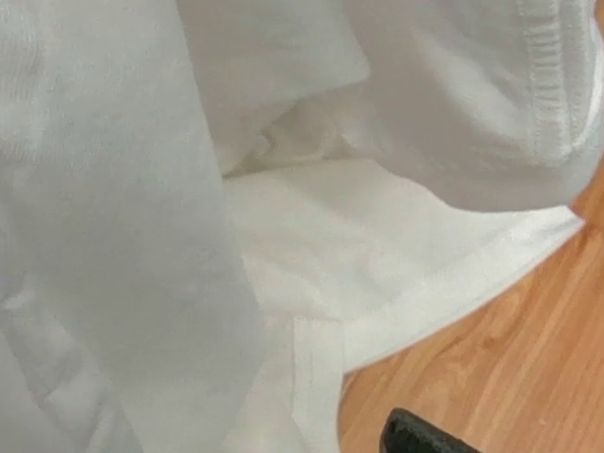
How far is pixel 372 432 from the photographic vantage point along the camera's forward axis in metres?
0.38

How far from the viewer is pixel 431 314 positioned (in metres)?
0.39

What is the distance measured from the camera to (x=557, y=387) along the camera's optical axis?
0.39 metres

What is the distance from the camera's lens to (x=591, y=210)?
1.400 feet

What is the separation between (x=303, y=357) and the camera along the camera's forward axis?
35.0 cm

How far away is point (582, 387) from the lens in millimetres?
392

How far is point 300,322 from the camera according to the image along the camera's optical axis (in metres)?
0.35

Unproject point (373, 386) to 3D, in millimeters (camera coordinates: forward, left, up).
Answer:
(384, -31, -72)

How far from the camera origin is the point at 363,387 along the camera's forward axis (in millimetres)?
384

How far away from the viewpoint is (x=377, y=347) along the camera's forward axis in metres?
0.38
